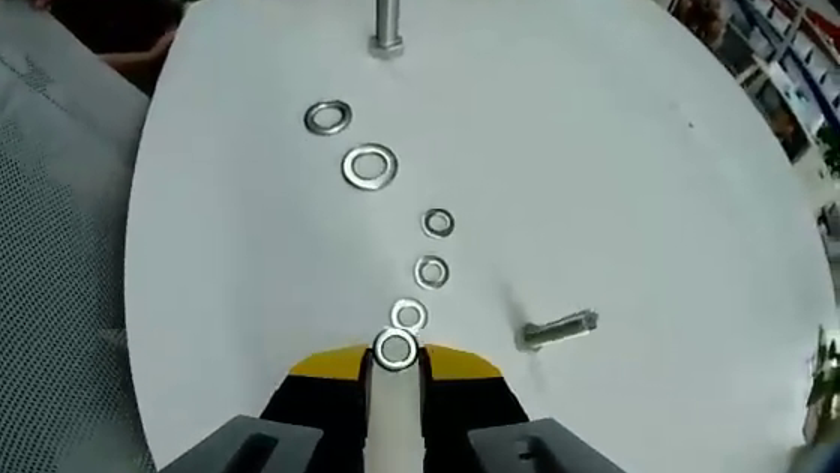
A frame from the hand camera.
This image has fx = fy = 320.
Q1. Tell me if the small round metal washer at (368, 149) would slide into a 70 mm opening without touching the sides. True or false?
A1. true

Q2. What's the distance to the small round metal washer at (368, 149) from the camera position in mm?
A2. 216

